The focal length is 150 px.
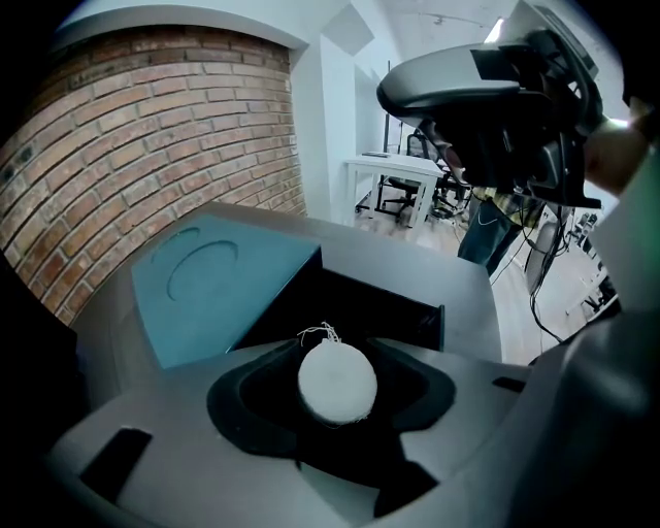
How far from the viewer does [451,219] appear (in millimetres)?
1834

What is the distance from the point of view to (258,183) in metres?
0.640

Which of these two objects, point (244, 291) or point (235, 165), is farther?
point (235, 165)

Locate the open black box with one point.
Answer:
(361,308)

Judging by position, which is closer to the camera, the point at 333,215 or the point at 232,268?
the point at 232,268

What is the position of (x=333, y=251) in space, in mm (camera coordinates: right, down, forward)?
(4, -18, 241)

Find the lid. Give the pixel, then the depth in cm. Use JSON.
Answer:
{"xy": [218, 286], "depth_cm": 10.4}

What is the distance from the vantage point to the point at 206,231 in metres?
0.167

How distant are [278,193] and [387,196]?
1919 millimetres

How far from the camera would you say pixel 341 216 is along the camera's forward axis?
3.723 ft

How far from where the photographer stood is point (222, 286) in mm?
105

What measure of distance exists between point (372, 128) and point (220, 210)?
1740mm

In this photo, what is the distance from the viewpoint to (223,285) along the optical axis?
10.5cm

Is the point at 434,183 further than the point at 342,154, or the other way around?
the point at 342,154

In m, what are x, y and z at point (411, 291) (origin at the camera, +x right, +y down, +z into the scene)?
(0.102, 0.036, 0.181)

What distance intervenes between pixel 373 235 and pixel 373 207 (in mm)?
1664

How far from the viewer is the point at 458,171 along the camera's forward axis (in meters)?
0.097

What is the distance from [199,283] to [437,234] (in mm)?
2038

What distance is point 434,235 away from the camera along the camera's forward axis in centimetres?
157.8
